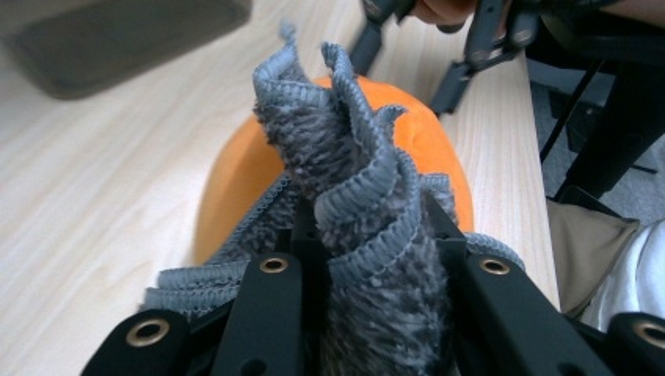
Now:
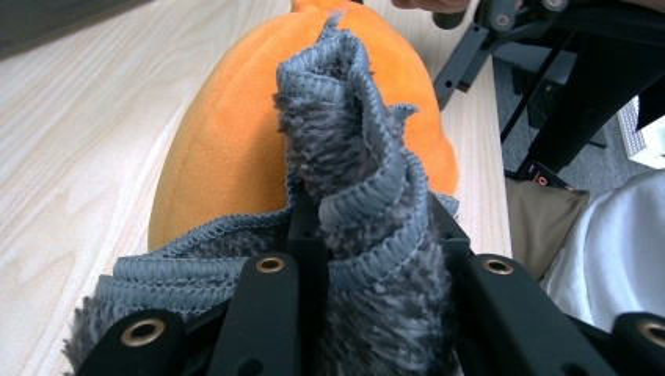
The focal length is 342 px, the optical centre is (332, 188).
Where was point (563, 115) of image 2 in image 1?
[606, 139]
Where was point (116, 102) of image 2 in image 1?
[184, 130]
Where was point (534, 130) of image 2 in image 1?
[573, 154]
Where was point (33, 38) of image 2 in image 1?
[118, 76]
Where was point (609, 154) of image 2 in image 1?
[660, 179]
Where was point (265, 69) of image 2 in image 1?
hidden
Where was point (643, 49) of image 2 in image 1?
out of view
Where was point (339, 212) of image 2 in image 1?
moved
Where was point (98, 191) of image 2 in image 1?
[169, 208]
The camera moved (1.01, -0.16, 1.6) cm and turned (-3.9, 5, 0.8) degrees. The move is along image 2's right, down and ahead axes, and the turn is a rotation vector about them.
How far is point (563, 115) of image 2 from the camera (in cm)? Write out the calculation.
Same point in image 1: (606, 139)
Lens distortion: small
With the camera's turn undone = (606, 139) rotated by (3.9, -5, -0.8) degrees = (562, 115)
Disparity in x = 562 - 563 = -1 px, too small to triangulate
Depth by eye ≈ 42.1 cm
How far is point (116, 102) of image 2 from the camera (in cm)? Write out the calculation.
Same point in image 1: (184, 130)
Lens distortion: small
With the camera's turn undone = (184, 130) rotated by (3.9, -5, -0.8) degrees = (144, 105)
Disparity in x = 144 - 116 = 28 px
Pixels from centre = 144 - 332 = -188 px
Depth = (focal length · move right - pixels from centre · move ahead) / disparity = (342 · 1.01 - (-188) · 1.6) / 28 = (345.42 - (-300.8)) / 28 = 646.22 / 28 = 23.1 cm
